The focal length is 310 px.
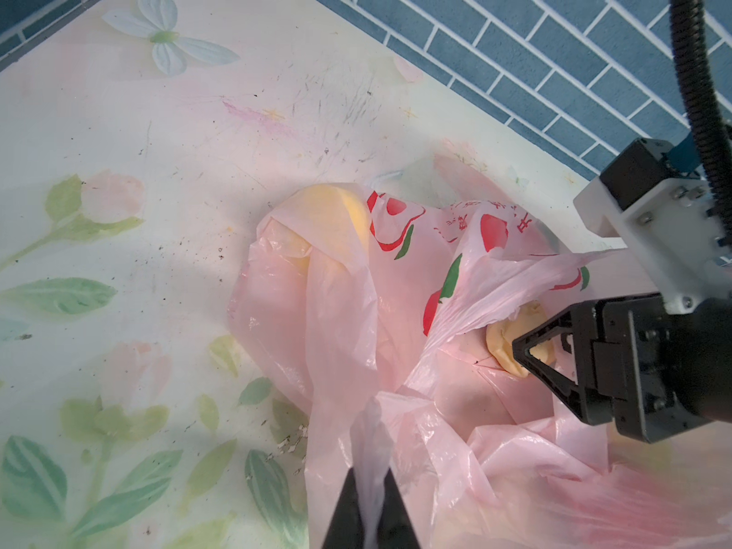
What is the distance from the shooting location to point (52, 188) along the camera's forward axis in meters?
0.23

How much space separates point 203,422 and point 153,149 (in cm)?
22.3

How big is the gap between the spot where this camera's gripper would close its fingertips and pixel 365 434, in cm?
1.2

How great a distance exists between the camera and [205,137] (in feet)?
1.00

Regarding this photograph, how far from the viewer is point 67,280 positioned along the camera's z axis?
210 millimetres

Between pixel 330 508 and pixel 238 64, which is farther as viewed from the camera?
pixel 238 64

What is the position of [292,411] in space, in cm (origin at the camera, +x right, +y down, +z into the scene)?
(-5.5, 9.7, 22.5)

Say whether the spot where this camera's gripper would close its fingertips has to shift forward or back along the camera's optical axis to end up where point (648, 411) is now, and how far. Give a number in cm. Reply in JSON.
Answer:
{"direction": "forward", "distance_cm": 4.6}

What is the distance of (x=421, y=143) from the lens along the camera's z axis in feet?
1.43

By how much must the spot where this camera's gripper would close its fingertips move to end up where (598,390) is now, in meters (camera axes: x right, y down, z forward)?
(0.118, -0.003, 0.061)

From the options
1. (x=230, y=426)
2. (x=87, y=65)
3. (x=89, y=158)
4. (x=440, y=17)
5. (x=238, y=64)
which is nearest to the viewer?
(x=230, y=426)

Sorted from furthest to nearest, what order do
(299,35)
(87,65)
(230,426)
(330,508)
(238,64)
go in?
(299,35), (238,64), (87,65), (230,426), (330,508)

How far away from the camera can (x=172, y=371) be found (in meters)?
0.21

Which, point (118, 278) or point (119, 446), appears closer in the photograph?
point (119, 446)

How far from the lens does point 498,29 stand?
488 millimetres

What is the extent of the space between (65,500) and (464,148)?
20.86 inches

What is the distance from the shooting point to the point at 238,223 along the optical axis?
27.8 centimetres

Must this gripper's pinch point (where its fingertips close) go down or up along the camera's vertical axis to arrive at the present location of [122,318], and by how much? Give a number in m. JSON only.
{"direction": "up", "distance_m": 0.030}

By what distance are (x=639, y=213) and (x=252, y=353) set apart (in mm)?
255

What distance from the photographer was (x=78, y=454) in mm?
173

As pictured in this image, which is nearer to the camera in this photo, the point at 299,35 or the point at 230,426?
the point at 230,426

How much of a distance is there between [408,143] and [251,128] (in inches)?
7.88

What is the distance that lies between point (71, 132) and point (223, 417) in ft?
0.81

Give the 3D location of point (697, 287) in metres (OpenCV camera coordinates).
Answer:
(0.160, 0.006, 0.147)

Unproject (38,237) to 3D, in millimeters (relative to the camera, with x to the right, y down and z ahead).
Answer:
(-226, -24, 216)

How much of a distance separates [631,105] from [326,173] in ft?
1.74

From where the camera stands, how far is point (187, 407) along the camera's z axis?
0.20 metres
